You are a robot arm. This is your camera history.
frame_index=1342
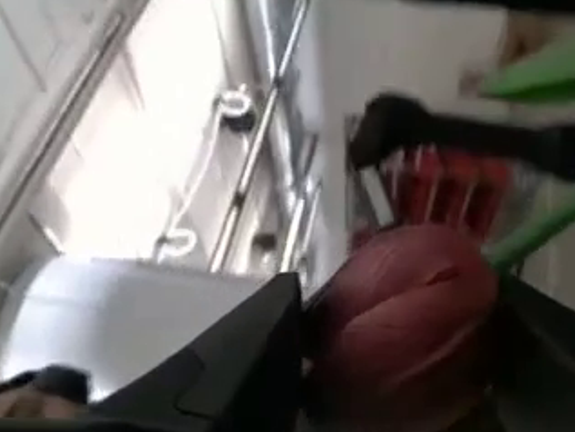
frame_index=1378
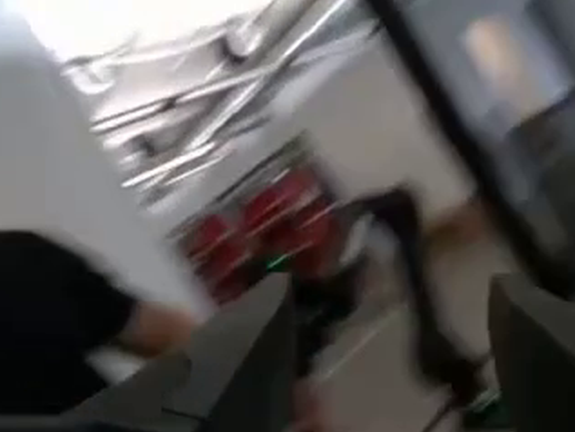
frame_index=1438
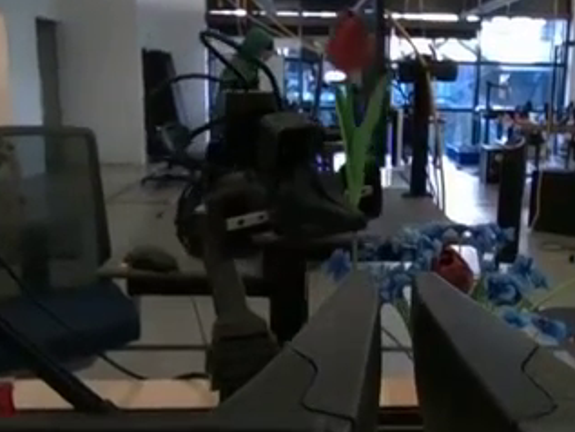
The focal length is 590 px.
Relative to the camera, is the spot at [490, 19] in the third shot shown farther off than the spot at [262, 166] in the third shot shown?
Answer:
Yes.
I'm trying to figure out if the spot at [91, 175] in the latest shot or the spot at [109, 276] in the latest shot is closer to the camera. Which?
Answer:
spot at [109, 276] in the latest shot
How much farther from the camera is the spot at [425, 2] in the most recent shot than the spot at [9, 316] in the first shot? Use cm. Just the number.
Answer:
332
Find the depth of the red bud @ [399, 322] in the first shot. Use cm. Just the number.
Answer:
9
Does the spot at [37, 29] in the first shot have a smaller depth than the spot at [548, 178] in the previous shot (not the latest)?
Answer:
No.
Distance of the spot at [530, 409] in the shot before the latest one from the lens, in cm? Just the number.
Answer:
8
